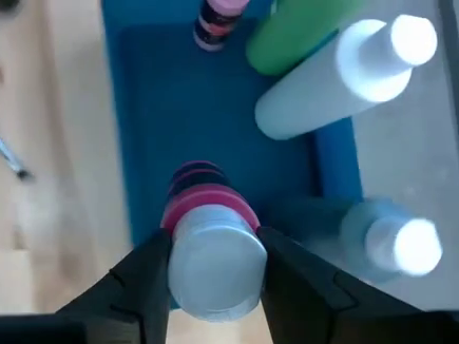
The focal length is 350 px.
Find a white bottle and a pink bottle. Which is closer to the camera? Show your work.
White bottle: pixel (352, 77), depth ≈ 19.5 cm
Pink bottle: pixel (222, 20), depth ≈ 27.1 cm
Depths: 19.5 < 27.1
Closer: white bottle
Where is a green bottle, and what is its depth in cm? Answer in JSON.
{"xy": [303, 21], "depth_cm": 24.0}
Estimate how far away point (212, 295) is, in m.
0.089
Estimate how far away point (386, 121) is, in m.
1.281
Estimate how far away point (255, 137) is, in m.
0.329
